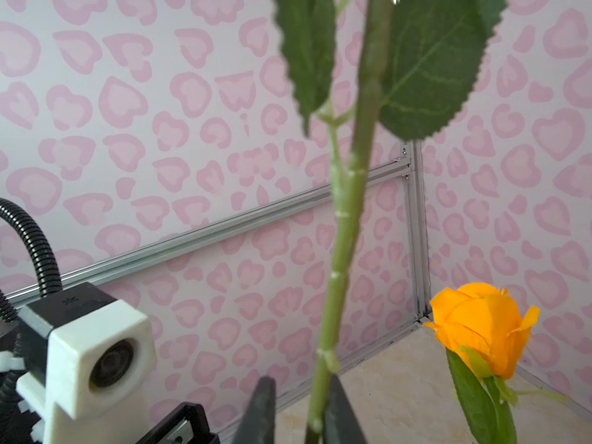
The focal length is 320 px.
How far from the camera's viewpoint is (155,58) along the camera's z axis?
21.22 inches

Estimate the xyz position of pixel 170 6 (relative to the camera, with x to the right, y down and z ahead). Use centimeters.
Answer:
(-21.2, -34.1, 53.0)

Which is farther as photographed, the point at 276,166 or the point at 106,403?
the point at 276,166

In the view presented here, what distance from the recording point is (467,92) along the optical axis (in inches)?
2.90

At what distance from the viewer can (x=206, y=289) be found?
2.206 feet

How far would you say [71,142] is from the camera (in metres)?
0.521

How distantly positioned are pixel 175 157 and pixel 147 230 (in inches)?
5.39

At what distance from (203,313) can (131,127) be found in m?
0.367

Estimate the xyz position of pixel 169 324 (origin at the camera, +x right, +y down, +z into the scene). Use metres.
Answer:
(-0.256, 0.193, 0.657)

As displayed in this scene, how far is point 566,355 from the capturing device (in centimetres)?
60.2

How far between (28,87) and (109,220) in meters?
0.222

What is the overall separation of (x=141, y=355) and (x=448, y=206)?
741 mm

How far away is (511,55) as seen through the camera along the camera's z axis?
0.532 metres

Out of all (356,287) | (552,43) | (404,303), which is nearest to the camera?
(552,43)

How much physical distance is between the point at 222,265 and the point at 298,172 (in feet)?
0.802

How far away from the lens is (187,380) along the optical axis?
2.305ft

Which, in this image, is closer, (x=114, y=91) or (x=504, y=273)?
(x=114, y=91)

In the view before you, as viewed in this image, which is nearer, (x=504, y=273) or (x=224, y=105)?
(x=224, y=105)

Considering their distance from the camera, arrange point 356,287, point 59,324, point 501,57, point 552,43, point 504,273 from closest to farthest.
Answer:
point 59,324 → point 552,43 → point 501,57 → point 504,273 → point 356,287

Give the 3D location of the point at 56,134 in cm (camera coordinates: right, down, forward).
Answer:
(-38.2, -13.1, 51.0)

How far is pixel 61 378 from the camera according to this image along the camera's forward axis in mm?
121

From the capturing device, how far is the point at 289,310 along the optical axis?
2.511 feet

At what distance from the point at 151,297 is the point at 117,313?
1.784 ft
